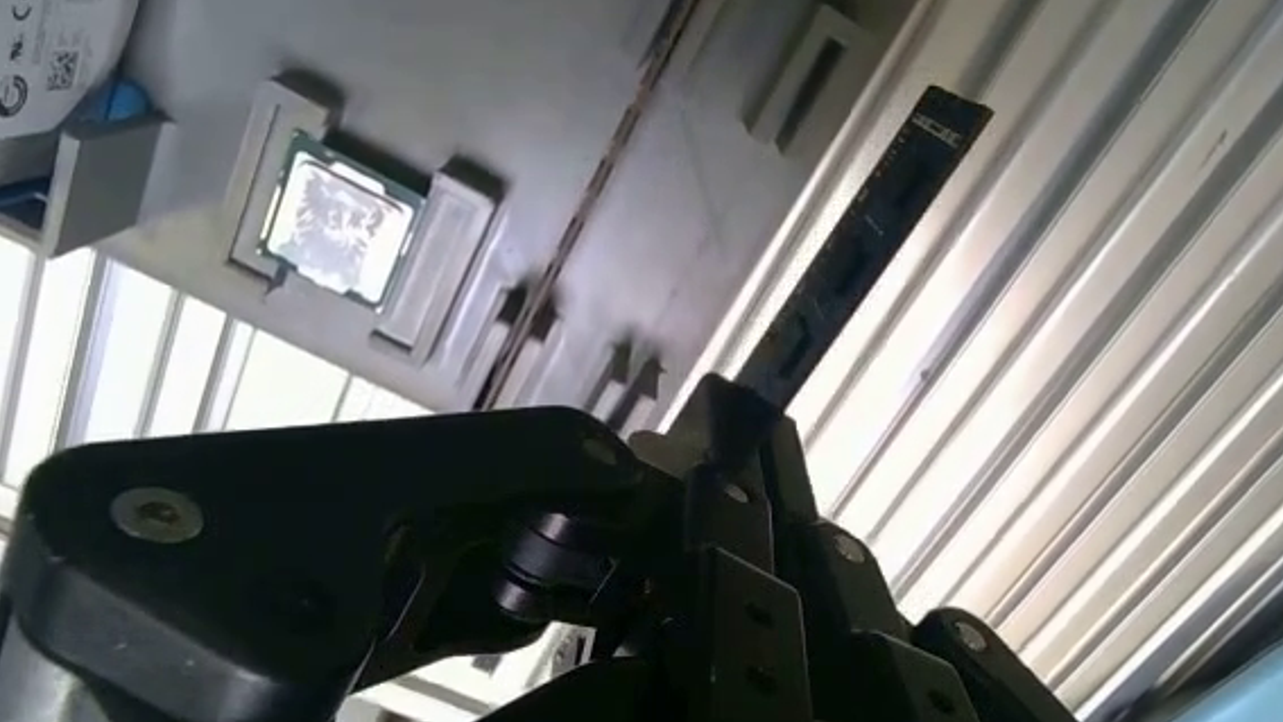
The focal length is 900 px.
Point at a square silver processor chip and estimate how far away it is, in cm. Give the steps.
Pixel: (340, 222)
Edge pixels: (276, 195), (404, 252)
Span in the image = sqrt((404 - 276)^2 + (252 - 195)^2) = 140 px
True span ≈ 3.6 cm
Depth = focal length * true span / span in the image = 900 * 3.6 / 140 = 23.1 cm
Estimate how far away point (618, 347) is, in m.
0.268
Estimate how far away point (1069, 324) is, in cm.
27.7
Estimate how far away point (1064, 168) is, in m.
0.255
